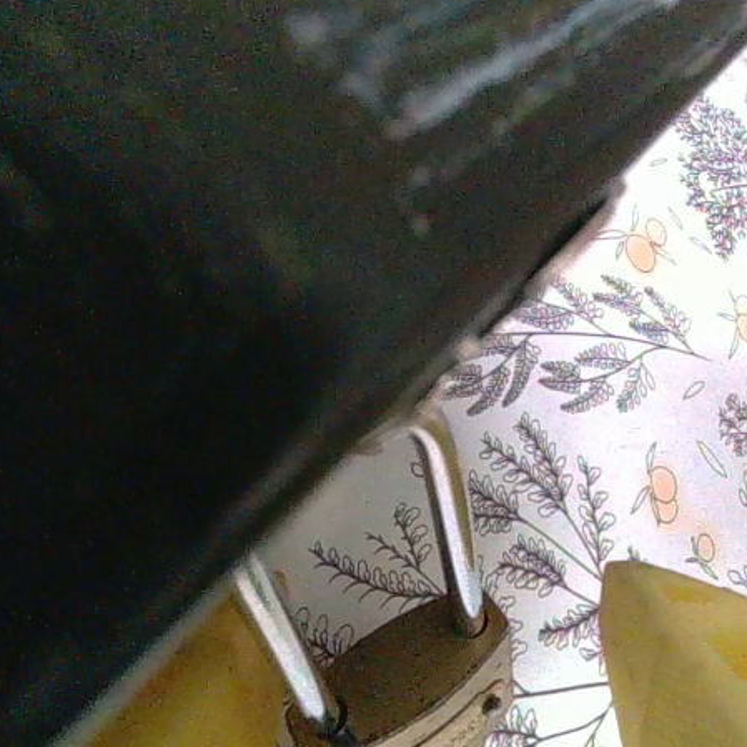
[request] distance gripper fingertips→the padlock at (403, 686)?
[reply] 1.7 cm
